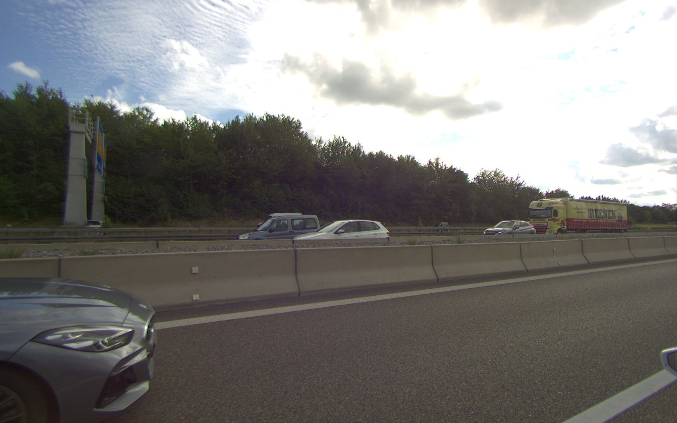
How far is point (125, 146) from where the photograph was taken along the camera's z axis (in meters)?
42.7

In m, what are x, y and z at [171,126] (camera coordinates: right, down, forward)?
(-21.72, -10.80, 44.50)

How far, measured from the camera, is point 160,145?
4575cm

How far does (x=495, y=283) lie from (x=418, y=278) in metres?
1.64

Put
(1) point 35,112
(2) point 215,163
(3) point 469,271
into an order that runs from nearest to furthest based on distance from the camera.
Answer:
(3) point 469,271, (1) point 35,112, (2) point 215,163

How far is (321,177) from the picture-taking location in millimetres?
58776

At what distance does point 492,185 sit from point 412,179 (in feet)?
77.2

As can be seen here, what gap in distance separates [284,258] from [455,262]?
14.9ft

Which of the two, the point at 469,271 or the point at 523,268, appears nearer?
the point at 469,271

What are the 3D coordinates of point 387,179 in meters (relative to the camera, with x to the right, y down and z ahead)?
(8.01, -5.67, 60.15)

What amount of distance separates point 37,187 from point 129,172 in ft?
39.2

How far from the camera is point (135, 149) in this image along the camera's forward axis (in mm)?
44243

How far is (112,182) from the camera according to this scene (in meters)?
41.4

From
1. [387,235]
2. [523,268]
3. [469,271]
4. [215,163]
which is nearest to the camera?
[469,271]

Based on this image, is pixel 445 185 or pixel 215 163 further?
pixel 445 185

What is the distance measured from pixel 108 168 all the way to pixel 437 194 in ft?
181

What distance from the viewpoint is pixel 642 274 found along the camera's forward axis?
910cm

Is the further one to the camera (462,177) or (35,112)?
(462,177)

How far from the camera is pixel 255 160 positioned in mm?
48903

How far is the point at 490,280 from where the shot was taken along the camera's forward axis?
7.91m

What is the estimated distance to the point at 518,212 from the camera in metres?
79.6

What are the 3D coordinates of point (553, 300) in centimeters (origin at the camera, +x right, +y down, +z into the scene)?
(373, 147, 611)

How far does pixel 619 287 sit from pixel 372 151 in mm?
58926
